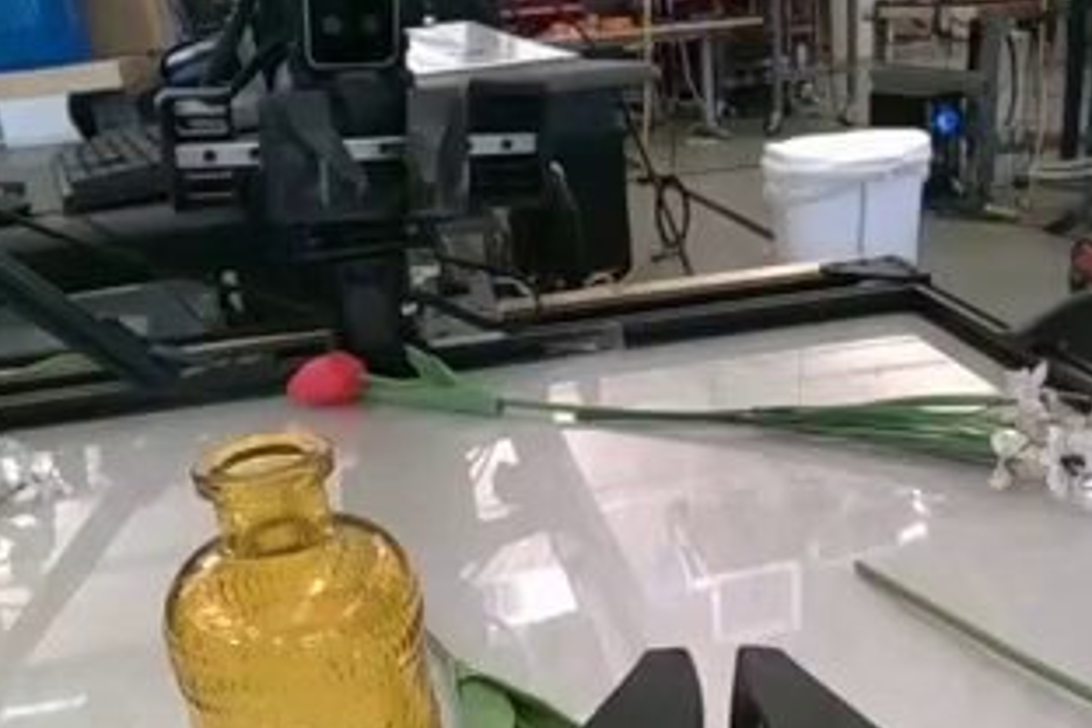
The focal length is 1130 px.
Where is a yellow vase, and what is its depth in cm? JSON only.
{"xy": [295, 603], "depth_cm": 26.5}
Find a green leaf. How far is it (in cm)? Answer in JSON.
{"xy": [481, 701], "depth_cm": 38.6}
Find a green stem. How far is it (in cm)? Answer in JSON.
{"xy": [1058, 677], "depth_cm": 36.5}
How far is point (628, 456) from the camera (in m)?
0.580
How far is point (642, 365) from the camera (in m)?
0.709
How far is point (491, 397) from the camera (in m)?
0.649
